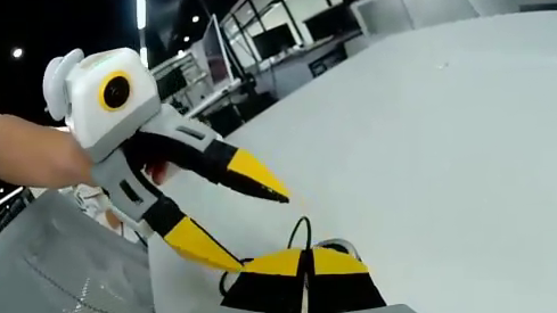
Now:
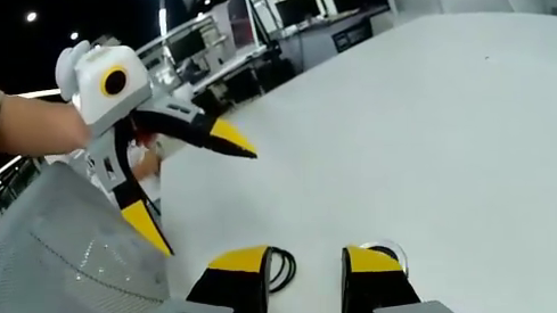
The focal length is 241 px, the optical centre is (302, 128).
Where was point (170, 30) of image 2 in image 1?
[152, 68]
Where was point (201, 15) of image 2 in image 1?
[181, 52]
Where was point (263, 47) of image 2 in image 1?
[238, 80]
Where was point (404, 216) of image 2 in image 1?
[363, 218]
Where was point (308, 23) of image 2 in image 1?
[284, 54]
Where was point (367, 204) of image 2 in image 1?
[329, 211]
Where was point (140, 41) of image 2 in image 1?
hidden
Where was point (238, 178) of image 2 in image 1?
[216, 202]
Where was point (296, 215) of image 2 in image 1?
[266, 228]
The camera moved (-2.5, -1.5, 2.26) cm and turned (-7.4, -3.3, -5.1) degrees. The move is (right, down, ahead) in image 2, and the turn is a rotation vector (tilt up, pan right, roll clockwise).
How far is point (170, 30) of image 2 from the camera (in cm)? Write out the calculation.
Same point in image 1: (152, 68)
Lens distortion: too large to triangulate
Estimated depth: about 398.2 cm
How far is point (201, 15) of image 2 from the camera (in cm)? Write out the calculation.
Same point in image 1: (181, 52)
Lens distortion: too large to triangulate
Estimated depth: about 408.7 cm
